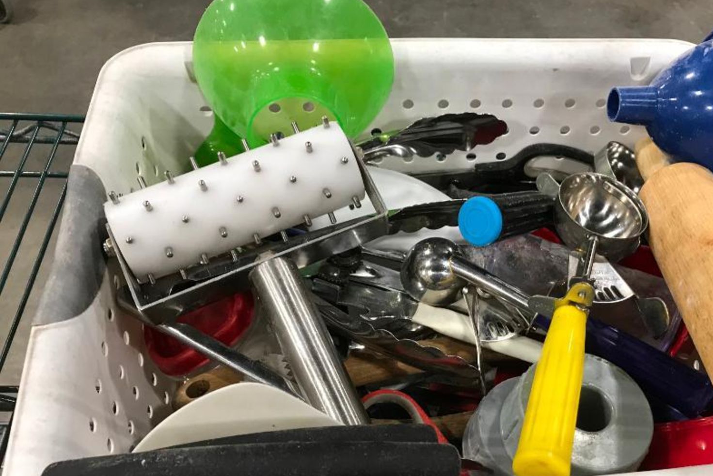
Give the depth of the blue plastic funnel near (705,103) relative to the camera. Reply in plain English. I'd estimate 26.6 inches.
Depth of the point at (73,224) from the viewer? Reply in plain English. It's 24.3 inches away.
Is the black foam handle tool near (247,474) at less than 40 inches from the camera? Yes.
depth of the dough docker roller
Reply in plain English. 25.5 inches, roughly.
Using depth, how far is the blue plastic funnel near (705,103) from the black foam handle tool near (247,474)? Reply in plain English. About 15.5 inches.
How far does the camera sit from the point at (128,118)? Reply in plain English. It's 27.7 inches away.
